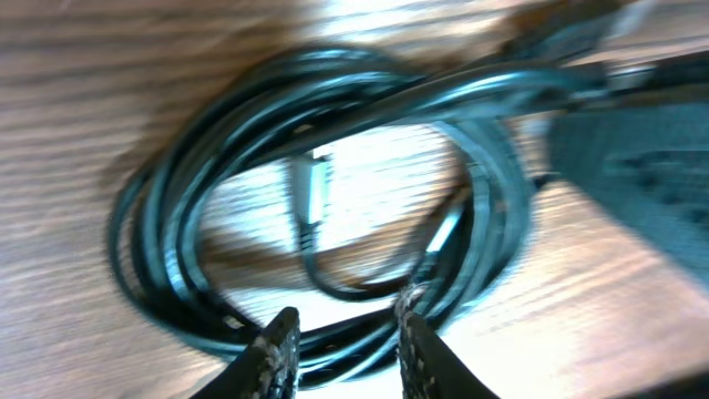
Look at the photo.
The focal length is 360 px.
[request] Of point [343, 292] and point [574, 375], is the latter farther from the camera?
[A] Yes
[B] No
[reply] A
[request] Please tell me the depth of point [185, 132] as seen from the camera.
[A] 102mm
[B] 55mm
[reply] A
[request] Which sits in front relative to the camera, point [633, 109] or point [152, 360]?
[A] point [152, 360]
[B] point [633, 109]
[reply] B
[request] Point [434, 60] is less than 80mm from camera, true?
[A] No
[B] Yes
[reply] A
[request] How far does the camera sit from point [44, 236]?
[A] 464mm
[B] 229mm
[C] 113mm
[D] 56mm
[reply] C
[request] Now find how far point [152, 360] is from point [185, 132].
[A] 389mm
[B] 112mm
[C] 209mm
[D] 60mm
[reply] B
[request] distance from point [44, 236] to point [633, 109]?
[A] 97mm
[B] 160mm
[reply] B
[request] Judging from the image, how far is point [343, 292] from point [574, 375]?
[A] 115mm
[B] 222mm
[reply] B
